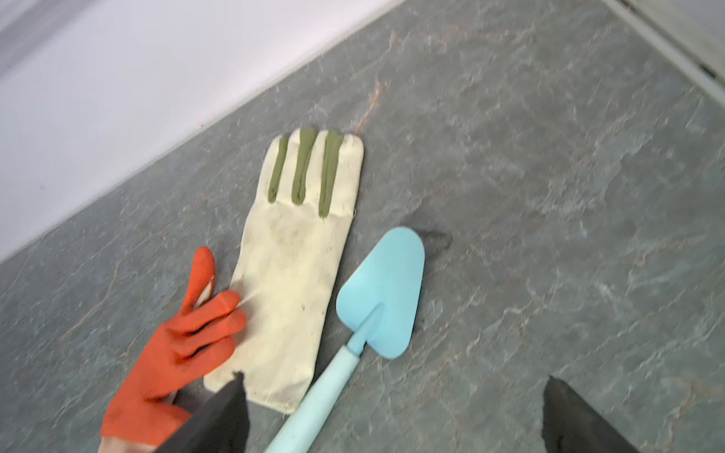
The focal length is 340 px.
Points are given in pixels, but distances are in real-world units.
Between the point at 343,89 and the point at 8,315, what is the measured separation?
0.57 m

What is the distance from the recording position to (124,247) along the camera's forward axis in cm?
47.9

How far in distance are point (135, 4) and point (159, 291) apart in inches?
12.03

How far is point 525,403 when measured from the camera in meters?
0.21

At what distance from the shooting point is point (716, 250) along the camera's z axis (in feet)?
0.63

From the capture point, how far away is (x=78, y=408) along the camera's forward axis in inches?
15.98

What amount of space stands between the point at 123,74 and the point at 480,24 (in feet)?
1.46

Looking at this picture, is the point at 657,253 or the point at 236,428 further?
the point at 657,253

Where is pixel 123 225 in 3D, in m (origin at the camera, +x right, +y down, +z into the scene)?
(-0.324, -0.004, 0.501)

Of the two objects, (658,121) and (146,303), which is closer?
(658,121)

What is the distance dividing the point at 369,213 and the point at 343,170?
5.0 cm

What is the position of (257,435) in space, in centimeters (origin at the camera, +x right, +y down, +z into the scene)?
(-8.2, 15.7, 29.3)

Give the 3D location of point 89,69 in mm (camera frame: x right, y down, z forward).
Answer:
(-333, -183, 442)

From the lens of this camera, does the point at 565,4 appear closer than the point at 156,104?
Yes

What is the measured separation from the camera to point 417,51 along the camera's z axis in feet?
1.20

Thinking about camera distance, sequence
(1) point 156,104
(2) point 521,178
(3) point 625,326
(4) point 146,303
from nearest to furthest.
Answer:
(3) point 625,326
(2) point 521,178
(4) point 146,303
(1) point 156,104

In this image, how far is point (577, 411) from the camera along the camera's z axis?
0.244 feet

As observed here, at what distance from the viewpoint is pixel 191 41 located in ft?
1.43

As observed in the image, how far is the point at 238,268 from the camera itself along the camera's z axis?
0.35 meters

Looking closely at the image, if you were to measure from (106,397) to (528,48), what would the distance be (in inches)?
21.36

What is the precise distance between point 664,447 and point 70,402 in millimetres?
541

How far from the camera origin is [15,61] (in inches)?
16.66

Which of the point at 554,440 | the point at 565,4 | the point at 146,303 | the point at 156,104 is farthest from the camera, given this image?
the point at 156,104
